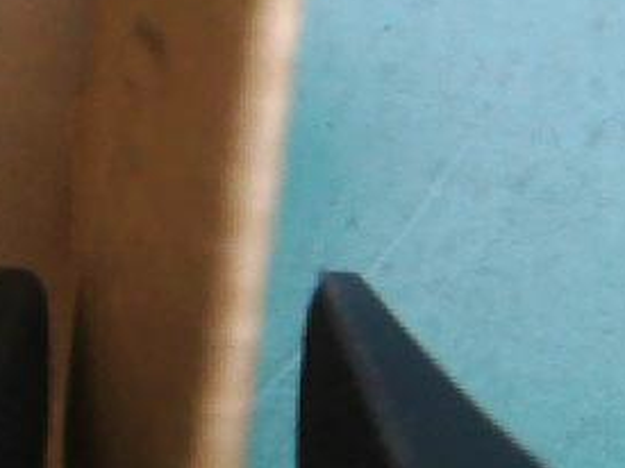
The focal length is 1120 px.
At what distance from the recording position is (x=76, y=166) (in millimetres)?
157

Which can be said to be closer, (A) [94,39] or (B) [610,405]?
(A) [94,39]

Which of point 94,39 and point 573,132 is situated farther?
point 573,132

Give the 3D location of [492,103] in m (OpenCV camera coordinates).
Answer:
(0.027, -0.020, 0.176)

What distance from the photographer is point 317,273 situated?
7.02 inches

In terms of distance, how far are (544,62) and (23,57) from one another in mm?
79

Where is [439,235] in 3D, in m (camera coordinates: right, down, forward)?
(0.019, 0.000, 0.181)

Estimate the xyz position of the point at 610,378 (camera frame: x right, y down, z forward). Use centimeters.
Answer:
(4.6, 2.2, 19.3)

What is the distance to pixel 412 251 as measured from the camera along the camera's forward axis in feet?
0.592

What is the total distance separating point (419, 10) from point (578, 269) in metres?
0.049

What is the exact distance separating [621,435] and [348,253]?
54 millimetres

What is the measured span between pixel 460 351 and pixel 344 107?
4.4 centimetres

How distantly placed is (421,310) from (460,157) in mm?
25

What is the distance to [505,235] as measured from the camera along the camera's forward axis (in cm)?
18.3

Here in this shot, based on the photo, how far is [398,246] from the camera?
0.180 meters

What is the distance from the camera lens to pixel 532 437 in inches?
7.62

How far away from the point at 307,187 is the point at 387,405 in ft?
0.268

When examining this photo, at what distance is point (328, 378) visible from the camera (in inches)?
4.27

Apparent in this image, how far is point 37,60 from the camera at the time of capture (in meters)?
0.157

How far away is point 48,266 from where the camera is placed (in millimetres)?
166
